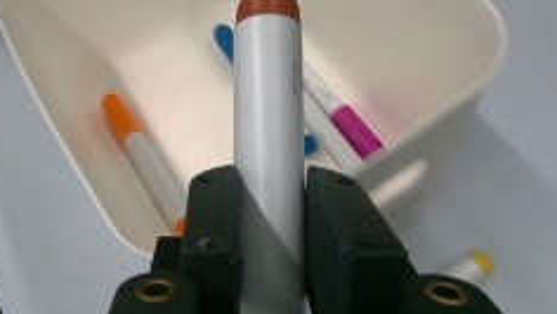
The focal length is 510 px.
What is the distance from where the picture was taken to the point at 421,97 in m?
0.305

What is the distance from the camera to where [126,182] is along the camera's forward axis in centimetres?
32.5

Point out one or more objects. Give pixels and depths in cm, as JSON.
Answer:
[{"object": "red marker", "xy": [270, 171], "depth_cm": 10.4}]

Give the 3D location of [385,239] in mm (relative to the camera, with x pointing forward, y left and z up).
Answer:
(80, -16, -13)

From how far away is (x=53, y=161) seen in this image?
37.6 centimetres

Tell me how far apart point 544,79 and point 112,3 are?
0.312 metres

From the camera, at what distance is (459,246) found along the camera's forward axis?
0.325 meters

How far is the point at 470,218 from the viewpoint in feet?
1.092

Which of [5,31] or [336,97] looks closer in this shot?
[5,31]

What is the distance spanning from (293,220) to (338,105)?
0.260m

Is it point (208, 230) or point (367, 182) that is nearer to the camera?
point (208, 230)

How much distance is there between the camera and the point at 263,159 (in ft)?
0.346

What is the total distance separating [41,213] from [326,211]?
0.323 meters

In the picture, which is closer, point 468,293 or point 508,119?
point 468,293

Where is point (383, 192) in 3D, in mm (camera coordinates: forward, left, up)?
(245, -48, -17)

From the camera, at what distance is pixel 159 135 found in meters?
0.376

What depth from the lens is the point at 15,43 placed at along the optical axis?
0.243 metres

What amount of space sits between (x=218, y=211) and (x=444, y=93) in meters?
0.219
